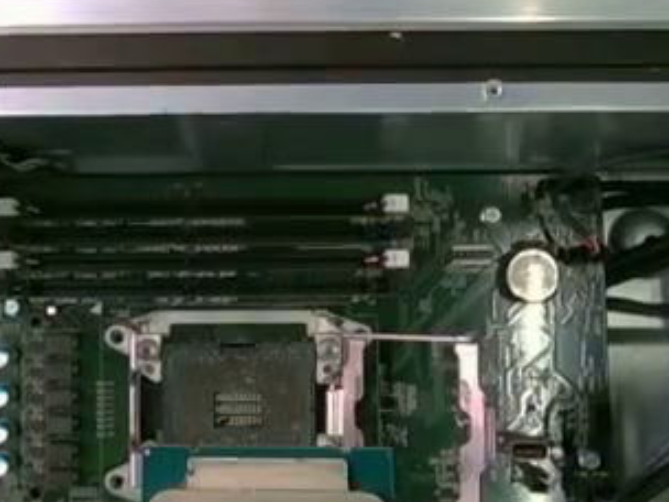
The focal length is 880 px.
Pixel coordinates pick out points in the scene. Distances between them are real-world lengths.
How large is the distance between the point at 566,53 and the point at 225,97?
0.076 meters

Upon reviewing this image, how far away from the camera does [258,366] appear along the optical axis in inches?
13.15

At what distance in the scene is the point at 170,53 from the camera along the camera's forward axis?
0.191 meters

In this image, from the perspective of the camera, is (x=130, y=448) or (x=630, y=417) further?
(x=630, y=417)

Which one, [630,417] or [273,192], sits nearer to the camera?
[273,192]

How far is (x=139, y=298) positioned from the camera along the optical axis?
0.333m

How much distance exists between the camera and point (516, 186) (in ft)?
1.162

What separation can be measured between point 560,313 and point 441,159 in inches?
3.16

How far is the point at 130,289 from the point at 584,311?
0.176m

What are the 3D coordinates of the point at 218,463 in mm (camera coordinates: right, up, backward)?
(-21, -38, -156)

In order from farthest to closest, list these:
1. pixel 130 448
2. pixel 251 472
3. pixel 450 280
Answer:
pixel 450 280 → pixel 130 448 → pixel 251 472

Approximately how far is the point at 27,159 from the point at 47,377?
83 millimetres

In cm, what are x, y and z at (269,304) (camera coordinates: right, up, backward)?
(-2.6, -2.1, -33.8)

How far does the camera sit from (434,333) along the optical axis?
1.135ft

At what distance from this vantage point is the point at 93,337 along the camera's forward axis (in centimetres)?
33.0

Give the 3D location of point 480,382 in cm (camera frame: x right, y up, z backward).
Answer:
(5.5, -5.0, -34.5)

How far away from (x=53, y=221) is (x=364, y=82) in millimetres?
178

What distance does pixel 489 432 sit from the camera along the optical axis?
34.4cm

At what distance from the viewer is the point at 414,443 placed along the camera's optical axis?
343 mm

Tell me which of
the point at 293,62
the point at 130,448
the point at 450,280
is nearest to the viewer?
the point at 293,62

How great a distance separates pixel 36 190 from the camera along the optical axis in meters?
0.329

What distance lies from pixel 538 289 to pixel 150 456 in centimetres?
22.4

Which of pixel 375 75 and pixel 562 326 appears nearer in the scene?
pixel 375 75
